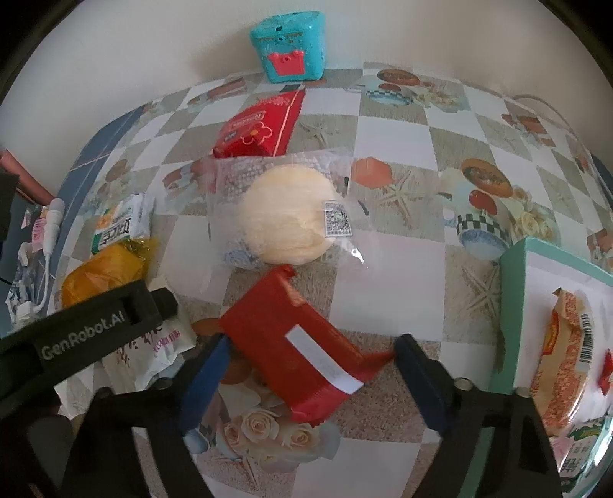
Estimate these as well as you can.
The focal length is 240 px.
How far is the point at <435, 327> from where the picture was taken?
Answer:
0.119 metres
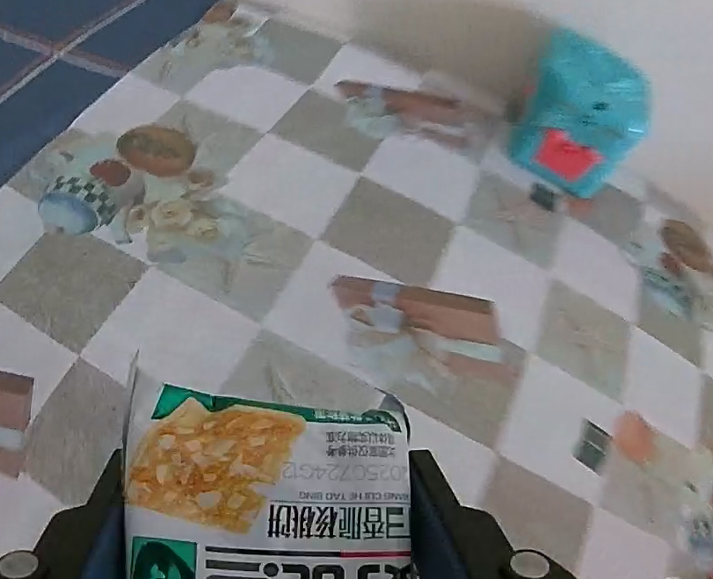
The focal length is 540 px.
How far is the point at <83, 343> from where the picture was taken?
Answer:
0.236 metres
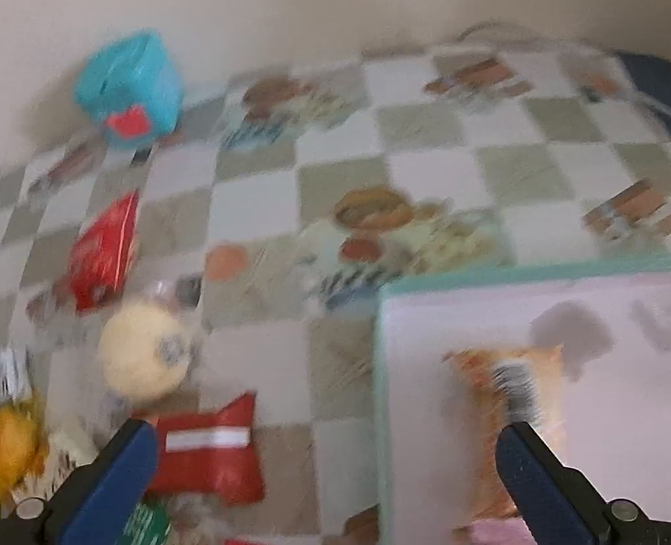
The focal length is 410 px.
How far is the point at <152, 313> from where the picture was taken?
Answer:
0.214 metres
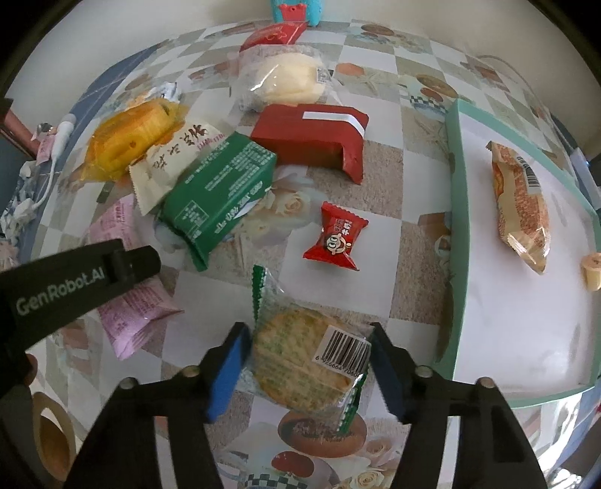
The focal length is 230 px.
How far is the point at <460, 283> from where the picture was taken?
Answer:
0.103 metres
